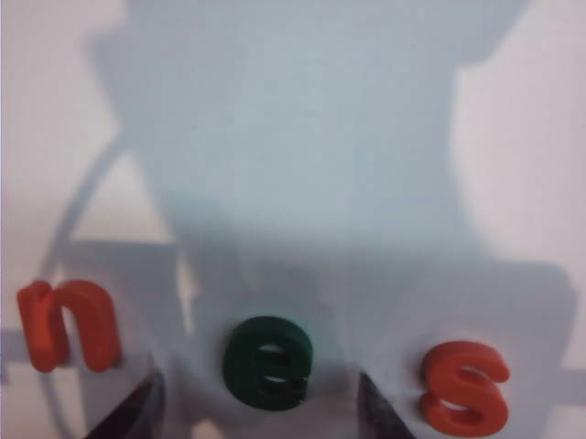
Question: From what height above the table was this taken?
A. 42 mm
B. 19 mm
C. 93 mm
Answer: C

